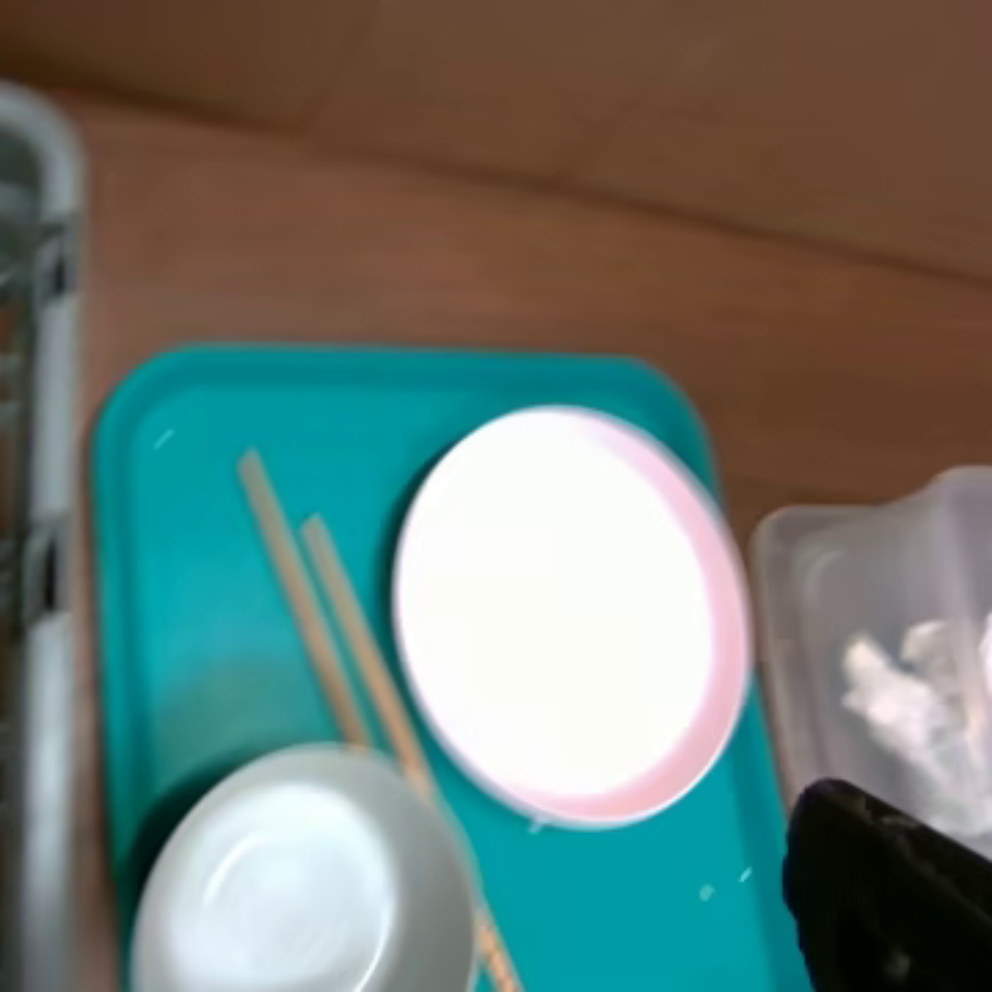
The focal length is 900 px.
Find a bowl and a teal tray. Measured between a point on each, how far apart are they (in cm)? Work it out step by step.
Bowl: pixel (566, 566), depth ≈ 42.4 cm
Teal tray: pixel (640, 907), depth ≈ 39.6 cm
Difference across the image ≈ 15.3 cm
Depth difference = 42.4 - 39.6 = 2.8 cm
Straight-line distance = √(difference across the image² + depth difference²) = √(15.3² + 2.8²) = 15.6 cm
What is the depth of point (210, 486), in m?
0.372
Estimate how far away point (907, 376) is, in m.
0.566
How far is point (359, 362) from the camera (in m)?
0.401
